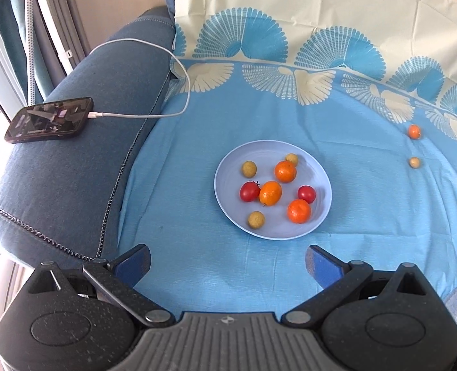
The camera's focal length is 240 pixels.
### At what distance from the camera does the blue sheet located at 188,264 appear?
Roughly 32.5 centimeters from the viewpoint.

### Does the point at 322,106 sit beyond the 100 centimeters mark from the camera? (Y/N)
N.

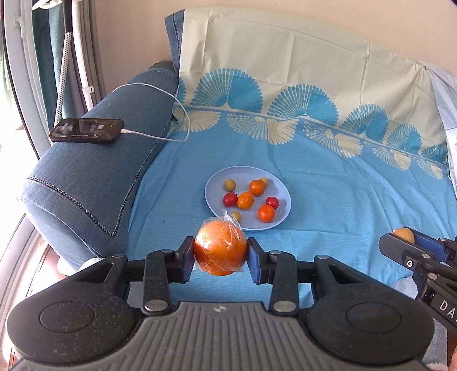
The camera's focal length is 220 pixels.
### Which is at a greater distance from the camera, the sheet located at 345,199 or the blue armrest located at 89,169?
the sheet

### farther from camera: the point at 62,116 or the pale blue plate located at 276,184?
Looks like the point at 62,116.

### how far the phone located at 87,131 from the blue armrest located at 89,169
Approximately 9.5 centimeters.

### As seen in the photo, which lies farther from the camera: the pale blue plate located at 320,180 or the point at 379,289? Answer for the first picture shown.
I think the pale blue plate located at 320,180.

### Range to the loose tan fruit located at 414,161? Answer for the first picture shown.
Estimated at 41.7 centimeters.

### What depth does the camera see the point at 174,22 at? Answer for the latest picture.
Maybe 61.7 centimeters.

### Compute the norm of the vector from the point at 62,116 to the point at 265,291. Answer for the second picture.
roughly 94.7 centimeters

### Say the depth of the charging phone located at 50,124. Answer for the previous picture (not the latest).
It's about 26.0 centimeters away.

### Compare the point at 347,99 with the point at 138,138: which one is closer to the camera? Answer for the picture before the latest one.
The point at 138,138, it seems.

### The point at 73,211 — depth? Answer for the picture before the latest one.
25.4 centimeters or so.

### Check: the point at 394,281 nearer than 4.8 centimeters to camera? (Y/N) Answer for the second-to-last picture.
N.

